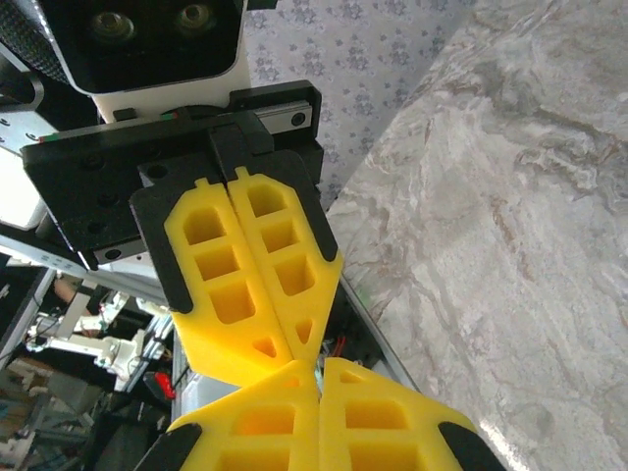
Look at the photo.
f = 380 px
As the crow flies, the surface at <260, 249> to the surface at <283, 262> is 0.7 centimetres.
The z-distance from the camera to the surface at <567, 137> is 40.8 centimetres.
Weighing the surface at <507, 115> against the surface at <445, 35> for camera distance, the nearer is the surface at <507, 115>.
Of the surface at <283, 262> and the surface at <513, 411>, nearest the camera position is the surface at <283, 262>.
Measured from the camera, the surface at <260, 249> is 10.9 centimetres away.
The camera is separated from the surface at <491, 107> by 51.9 centimetres.
